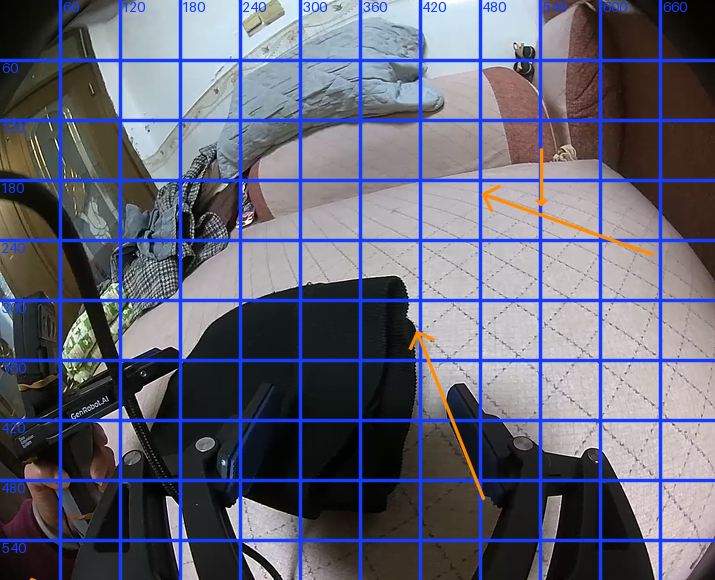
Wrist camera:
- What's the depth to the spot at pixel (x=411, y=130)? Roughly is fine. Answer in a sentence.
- From the lens, the spot at pixel (x=411, y=130) is about 46 centimeters away.
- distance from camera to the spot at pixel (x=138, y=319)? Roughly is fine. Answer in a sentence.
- The spot at pixel (x=138, y=319) has a depth from the camera of 60 centimeters.
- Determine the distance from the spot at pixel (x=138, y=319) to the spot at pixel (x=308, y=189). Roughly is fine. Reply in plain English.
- Straight-line distance, the spot at pixel (x=138, y=319) to the spot at pixel (x=308, y=189): 59 centimeters.
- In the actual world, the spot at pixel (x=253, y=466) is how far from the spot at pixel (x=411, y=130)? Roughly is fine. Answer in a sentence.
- Measured point to point, the spot at pixel (x=253, y=466) and the spot at pixel (x=411, y=130) are 58 centimeters apart.
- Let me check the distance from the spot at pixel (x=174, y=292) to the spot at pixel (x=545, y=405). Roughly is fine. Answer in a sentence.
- In the real scene, the spot at pixel (x=174, y=292) and the spot at pixel (x=545, y=405) are separated by 73 centimeters, point to point.
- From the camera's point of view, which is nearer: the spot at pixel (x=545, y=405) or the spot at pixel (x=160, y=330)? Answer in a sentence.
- Of the spot at pixel (x=545, y=405) and the spot at pixel (x=160, y=330), the lower depth value goes to the spot at pixel (x=545, y=405).
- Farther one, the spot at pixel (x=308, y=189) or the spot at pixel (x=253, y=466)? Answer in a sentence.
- Given the spot at pixel (x=308, y=189) and the spot at pixel (x=253, y=466), the farther one from the lens is the spot at pixel (x=308, y=189).
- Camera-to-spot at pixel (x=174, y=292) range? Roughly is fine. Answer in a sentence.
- Along the camera's viewing axis, the spot at pixel (x=174, y=292) is 57 centimeters out.
